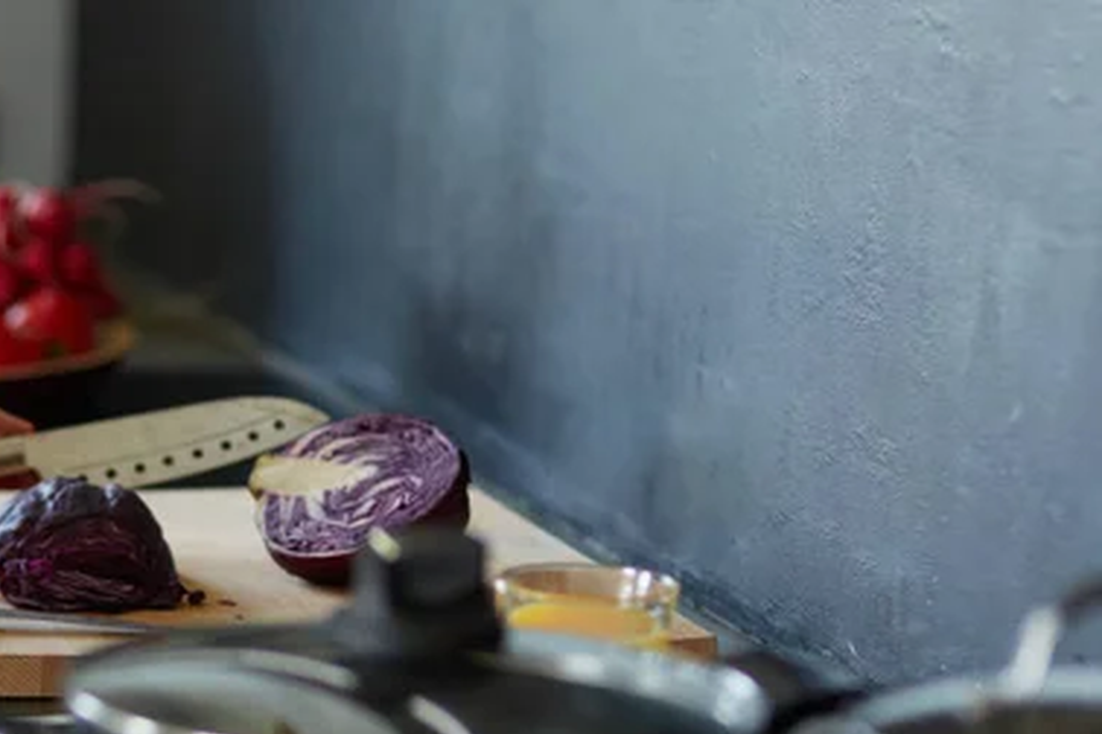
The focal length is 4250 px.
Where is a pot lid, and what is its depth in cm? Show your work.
Pixel: (412, 688)
Edge pixels: (68, 683), (762, 700)
Span in the image = sqrt((762 - 68)**2 + (700 - 683)**2) = 694 px
Physical span ~ 25.2 cm
Depth = focal length * physical span / span in the image = 4250 * 25.2 / 694 = 154.3 cm
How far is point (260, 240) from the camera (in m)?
2.922
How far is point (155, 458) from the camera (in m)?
2.311
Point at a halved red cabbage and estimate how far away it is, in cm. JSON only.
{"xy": [77, 551], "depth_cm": 202.2}
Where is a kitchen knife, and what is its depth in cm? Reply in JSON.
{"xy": [103, 450], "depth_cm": 230.6}
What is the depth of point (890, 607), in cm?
191.9
